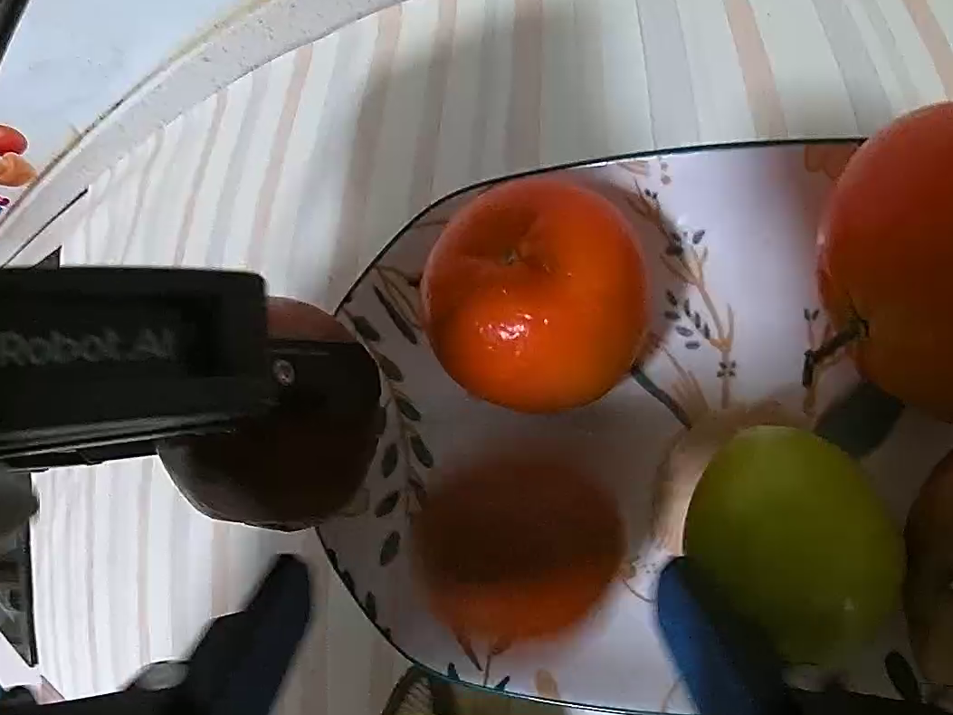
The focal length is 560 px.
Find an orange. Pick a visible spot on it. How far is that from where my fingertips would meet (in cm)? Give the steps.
Where the fingertips would meet: pixel (485, 570), depth ≈ 12.9 cm
Orange: pixel (532, 284), depth ≈ 12.8 cm
Ahead = object depth − fingertip depth = 12.8 − 12.9 = -0.1 cm
Right of the fingertips ≈ 1.1 cm
Down from the fingertips ≈ -6.7 cm
Distance = √(ahead² + right² + down²) = √((-0.1)² + 1.1² + (-6.7)²) = 6.8 cm
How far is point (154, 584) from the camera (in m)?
0.269
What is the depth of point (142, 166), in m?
0.350
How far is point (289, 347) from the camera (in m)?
0.109
